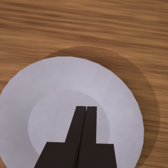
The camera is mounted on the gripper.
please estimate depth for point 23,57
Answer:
About 9 in.
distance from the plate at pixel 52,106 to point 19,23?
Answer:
About 5 in.
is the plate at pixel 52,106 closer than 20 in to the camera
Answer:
Yes.
